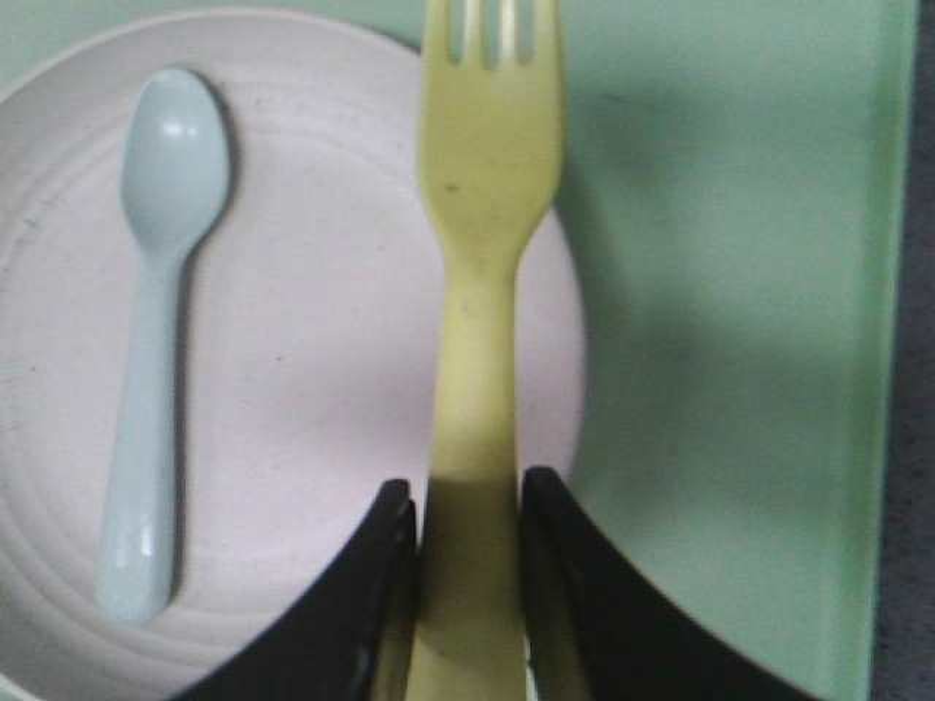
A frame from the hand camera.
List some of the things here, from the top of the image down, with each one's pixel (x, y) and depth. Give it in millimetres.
light blue spoon: [177, 165], 221 mm
green tray: [731, 200], 220 mm
white plate: [313, 335], 224 mm

